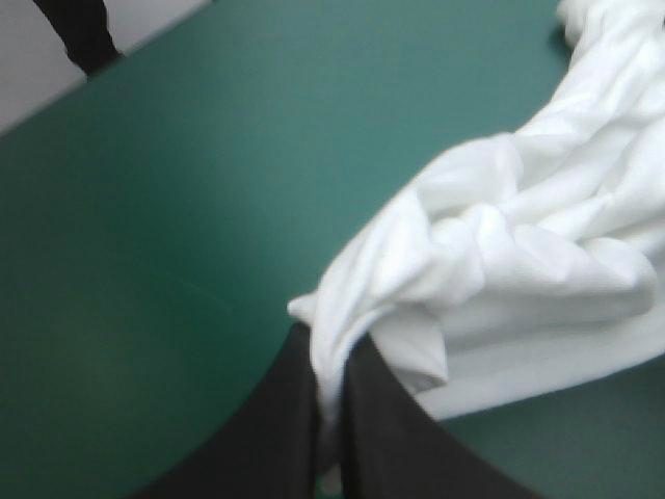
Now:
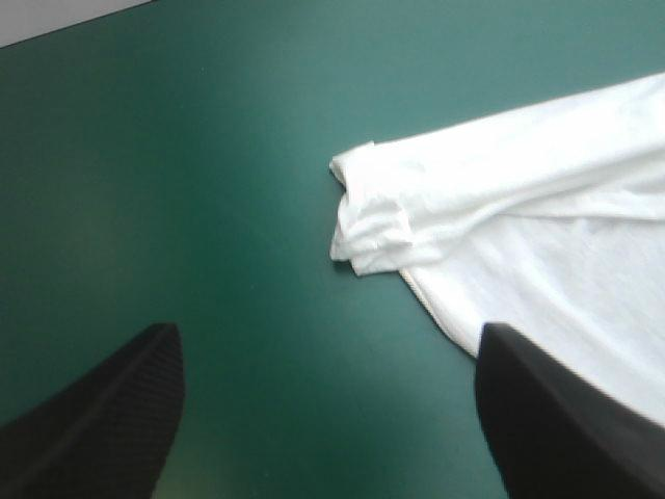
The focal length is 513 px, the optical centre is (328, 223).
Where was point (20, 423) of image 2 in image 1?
on the gripper
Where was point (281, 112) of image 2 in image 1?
[180, 172]
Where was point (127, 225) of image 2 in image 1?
[64, 301]
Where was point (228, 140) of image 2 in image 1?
[139, 207]
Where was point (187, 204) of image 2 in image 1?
[113, 270]
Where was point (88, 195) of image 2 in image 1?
[27, 286]
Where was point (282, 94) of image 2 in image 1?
[179, 157]
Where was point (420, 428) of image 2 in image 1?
hidden
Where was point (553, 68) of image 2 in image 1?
[395, 80]
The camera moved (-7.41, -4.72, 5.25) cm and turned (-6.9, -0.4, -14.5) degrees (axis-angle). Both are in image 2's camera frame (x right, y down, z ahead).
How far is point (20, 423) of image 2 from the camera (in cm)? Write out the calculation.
In image 1: it moves with the camera, so can't triangulate
Depth ~ 7.7 cm
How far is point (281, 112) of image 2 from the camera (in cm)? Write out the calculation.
In image 1: (180, 172)
Lens distortion: small
Corrected for the turn = (180, 172) rotated by (6.9, 0.4, 14.5) degrees = (206, 73)
Parallax in x = 206 - 281 = -75 px
Pixels from centre = 206 - 328 = -122 px
Depth = (focal length * move right - pixels from centre * move ahead) / parallax = (513 * (-7.41) - (-122) * 5.25) / (-75) = (-3801.33 - (-640.5)) / (-75) = -3160.83 / (-75) = 42.1 cm
